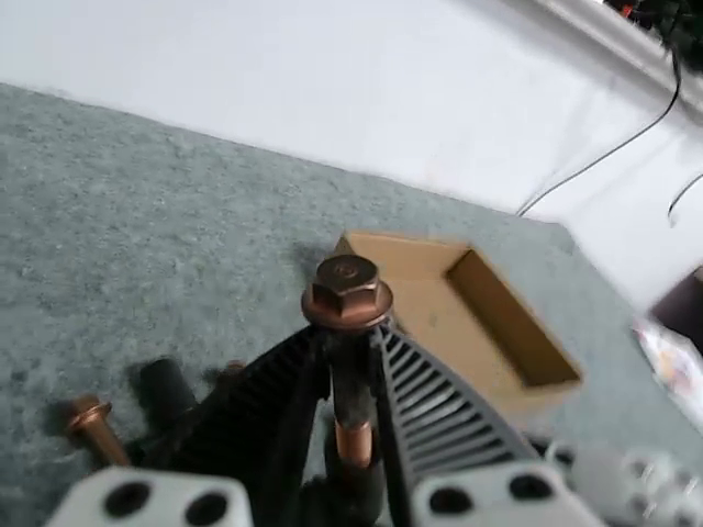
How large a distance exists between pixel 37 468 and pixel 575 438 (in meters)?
0.360

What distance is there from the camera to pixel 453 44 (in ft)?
1.630

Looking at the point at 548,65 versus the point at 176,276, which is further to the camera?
the point at 548,65

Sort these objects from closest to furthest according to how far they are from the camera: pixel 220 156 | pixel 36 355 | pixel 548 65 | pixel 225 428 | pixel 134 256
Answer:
pixel 225 428
pixel 36 355
pixel 134 256
pixel 220 156
pixel 548 65

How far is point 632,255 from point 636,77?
1.410 feet

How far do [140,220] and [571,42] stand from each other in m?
0.487

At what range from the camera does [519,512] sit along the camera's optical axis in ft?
0.232

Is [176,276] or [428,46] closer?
[176,276]

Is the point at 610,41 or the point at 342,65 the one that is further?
the point at 610,41

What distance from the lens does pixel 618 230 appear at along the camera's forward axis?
861 millimetres

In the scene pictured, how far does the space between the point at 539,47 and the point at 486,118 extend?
0.293ft

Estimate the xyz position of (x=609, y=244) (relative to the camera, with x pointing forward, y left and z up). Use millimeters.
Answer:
(882, -457, 34)

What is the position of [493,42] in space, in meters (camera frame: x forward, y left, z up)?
(0.511, -0.146, 0.227)

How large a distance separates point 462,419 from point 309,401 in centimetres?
3.4

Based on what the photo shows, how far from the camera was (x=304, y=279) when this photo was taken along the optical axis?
0.373 m

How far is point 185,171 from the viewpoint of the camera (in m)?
0.401

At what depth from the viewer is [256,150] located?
19.01 inches

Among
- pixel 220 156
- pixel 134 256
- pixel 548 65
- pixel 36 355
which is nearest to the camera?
pixel 36 355

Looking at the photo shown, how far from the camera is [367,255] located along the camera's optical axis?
389mm

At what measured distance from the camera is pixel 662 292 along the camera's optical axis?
110.5 centimetres

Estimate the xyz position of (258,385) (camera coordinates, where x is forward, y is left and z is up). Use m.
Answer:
(0.108, 0.020, -0.027)

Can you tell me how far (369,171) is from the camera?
57.6cm

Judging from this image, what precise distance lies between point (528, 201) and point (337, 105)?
0.355 metres
